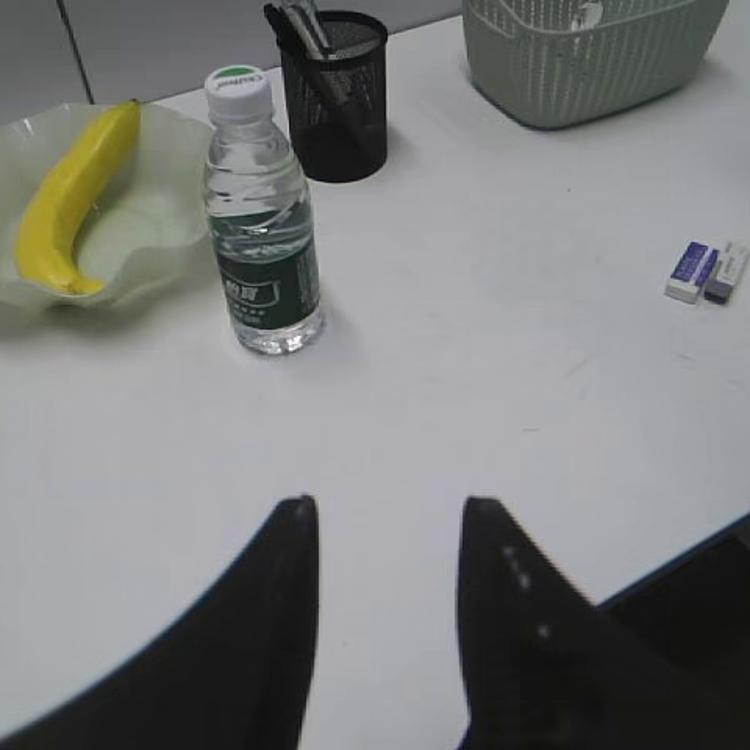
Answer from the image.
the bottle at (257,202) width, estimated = 0.056 metres
